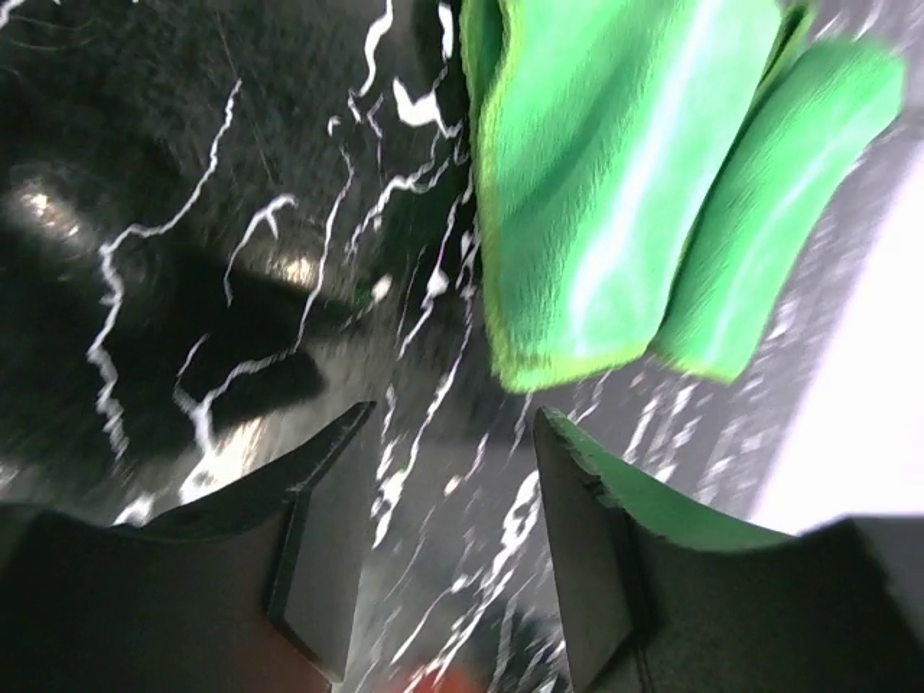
Find: distance between gripper tips and the green cloth @ (x=611, y=104).
Around 4.1 in, I'd say.
